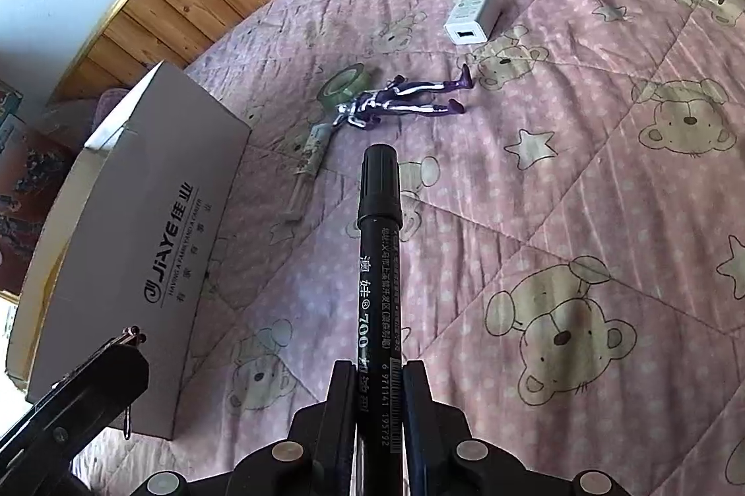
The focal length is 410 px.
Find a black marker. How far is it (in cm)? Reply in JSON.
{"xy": [378, 456], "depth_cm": 10.7}
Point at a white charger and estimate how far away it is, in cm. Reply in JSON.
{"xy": [474, 15], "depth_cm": 24.0}
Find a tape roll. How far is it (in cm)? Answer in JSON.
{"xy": [345, 84], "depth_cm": 31.7}
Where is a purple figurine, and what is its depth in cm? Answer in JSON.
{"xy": [400, 99], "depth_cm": 26.3}
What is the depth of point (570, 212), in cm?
17.1
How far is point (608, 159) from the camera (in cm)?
16.9
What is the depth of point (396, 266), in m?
0.133
